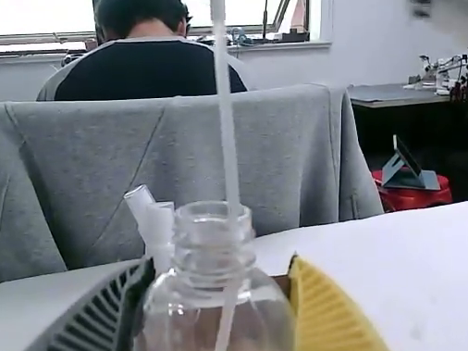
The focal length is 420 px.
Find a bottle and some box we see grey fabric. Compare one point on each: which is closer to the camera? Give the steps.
Bottle: at (187, 301), depth ≈ 9.7 cm
Box we see grey fabric: at (51, 167), depth ≈ 50.4 cm
Depths: 9.7 < 50.4
Closer: bottle
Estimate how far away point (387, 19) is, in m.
2.464
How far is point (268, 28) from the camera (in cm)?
247.8
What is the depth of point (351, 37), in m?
2.480
